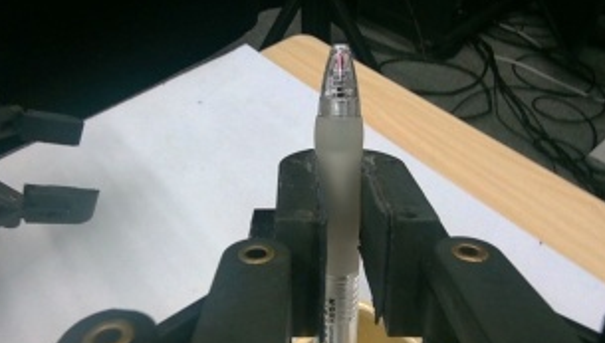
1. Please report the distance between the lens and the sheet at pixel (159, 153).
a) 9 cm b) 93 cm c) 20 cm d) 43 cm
d) 43 cm
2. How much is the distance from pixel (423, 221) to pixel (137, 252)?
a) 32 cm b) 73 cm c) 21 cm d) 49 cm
a) 32 cm
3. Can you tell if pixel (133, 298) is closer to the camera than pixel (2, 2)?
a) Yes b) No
a) Yes
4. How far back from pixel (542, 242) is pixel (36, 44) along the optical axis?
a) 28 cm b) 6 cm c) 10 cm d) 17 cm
d) 17 cm
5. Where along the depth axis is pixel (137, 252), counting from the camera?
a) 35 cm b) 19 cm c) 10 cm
a) 35 cm
